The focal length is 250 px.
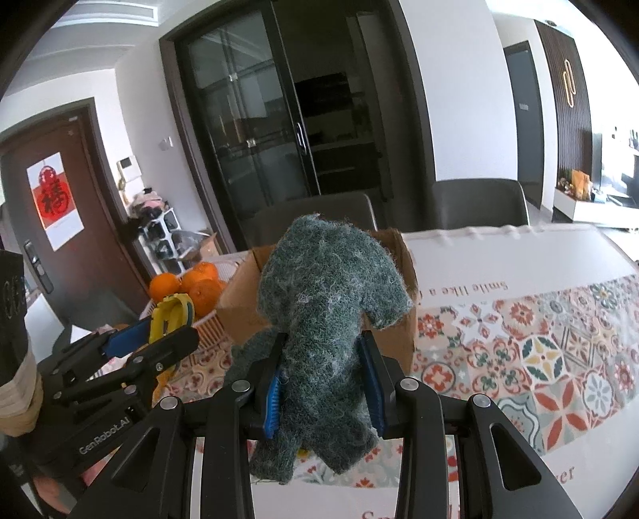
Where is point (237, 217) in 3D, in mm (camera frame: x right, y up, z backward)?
(-651, 432, -1747)

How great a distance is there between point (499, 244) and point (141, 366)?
685 mm

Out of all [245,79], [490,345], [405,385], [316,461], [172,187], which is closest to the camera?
[405,385]

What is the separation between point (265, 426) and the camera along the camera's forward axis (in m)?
0.06

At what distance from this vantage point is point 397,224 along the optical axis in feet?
5.66

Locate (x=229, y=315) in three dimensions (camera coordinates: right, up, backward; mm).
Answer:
(-109, -47, -272)

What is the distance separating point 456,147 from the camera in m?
1.12

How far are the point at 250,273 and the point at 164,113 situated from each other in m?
1.74

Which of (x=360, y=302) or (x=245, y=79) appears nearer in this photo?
(x=360, y=302)

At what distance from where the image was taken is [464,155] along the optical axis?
1132 millimetres

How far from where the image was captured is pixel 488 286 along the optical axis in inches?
15.79

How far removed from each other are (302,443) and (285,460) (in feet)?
0.04

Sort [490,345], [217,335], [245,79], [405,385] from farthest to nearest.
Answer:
[245,79], [217,335], [490,345], [405,385]

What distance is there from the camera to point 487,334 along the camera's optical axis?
1.049ft

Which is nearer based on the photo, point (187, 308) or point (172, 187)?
point (187, 308)

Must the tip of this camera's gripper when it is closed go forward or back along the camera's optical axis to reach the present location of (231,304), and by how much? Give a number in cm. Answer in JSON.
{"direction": "forward", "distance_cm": 18.1}

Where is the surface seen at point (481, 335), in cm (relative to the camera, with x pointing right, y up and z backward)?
(25.0, -9.5, -32.4)

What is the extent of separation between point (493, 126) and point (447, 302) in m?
1.33

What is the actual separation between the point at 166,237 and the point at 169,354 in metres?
1.84

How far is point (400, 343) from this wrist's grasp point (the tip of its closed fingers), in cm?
16.4

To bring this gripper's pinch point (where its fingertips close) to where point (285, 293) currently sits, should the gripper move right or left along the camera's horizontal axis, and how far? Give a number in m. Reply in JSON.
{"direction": "left", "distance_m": 0.019}

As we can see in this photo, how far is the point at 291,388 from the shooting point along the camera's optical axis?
8.5cm

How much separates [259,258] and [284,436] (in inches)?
13.19

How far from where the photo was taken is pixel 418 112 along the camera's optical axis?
1.07 meters

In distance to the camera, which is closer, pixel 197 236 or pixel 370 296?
pixel 370 296

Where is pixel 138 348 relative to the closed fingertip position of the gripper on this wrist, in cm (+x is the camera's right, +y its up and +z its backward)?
(-14.1, -1.9, -1.3)

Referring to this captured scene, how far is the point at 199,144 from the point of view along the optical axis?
1415mm
